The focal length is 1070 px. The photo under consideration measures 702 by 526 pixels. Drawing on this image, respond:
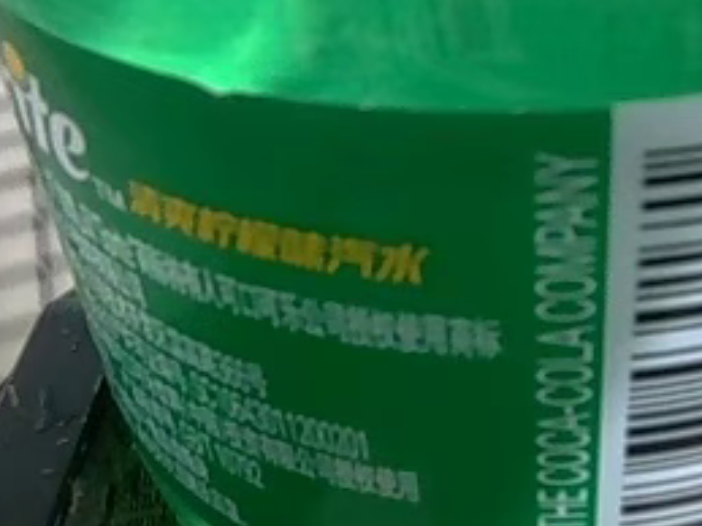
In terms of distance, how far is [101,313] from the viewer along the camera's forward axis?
5.9cm

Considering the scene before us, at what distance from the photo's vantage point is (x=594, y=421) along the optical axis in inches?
2.09

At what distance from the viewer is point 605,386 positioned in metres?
0.05

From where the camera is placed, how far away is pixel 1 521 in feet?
0.21

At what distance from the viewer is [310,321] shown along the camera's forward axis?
0.05 m

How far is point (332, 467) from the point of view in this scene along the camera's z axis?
57 mm

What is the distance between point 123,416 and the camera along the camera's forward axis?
0.218 feet

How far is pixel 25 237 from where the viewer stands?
0.22 m

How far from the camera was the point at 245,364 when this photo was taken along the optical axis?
0.06m
